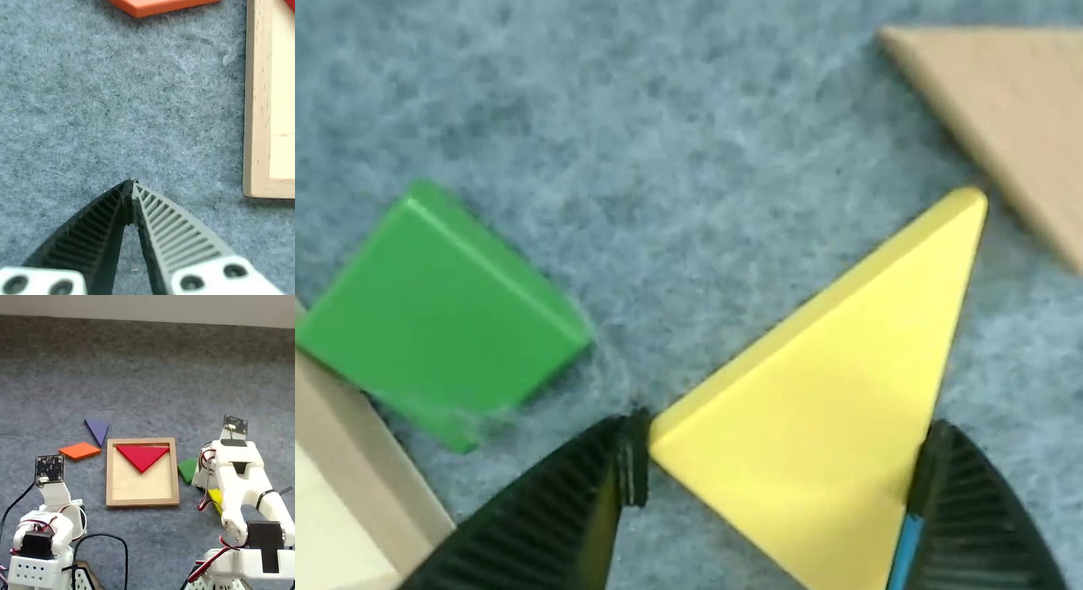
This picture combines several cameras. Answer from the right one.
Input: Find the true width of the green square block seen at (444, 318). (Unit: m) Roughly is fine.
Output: 0.03 meters
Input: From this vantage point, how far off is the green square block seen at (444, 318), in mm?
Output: 96 millimeters
